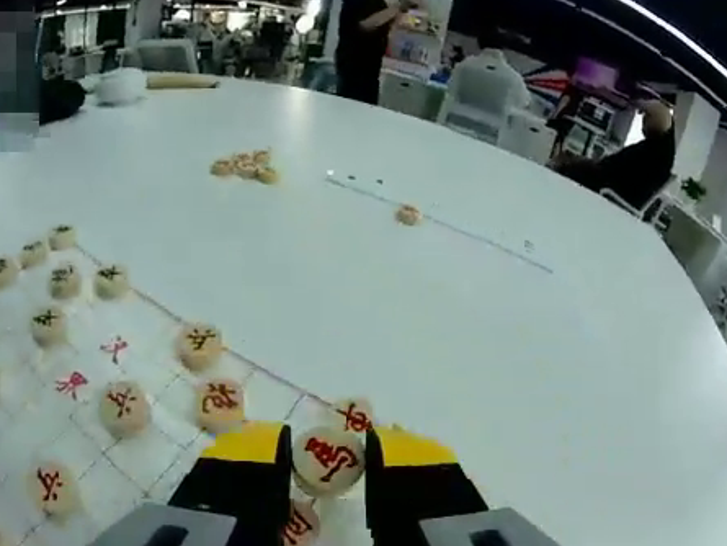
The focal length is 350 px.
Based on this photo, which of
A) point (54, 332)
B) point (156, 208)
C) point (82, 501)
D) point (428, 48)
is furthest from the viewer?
point (428, 48)

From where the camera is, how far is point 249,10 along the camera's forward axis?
12.524 ft

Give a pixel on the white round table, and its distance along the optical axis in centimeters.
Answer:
(584, 362), 24.3 centimeters

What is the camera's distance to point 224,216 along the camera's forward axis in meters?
0.297

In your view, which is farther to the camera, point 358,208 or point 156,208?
point 358,208

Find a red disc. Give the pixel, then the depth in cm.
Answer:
[353,412], 16.1 cm

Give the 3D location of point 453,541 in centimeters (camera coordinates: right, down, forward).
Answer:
(2.0, 5.4, 5.2)

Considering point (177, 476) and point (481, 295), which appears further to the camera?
point (481, 295)

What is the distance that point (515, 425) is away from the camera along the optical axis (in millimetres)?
184

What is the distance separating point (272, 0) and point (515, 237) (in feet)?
17.610

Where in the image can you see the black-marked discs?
(4,270)

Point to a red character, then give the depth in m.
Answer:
[329,456], 0.099 m

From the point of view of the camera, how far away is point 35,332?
0.140m

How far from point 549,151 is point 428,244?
282.7 cm

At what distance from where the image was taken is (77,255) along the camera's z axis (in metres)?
0.209

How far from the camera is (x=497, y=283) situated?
30.5cm

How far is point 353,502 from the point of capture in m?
0.134

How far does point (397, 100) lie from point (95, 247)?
3.095m

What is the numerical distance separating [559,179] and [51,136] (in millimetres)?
1138

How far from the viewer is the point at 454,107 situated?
2287mm

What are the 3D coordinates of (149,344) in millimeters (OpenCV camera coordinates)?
(-125, 43, 172)
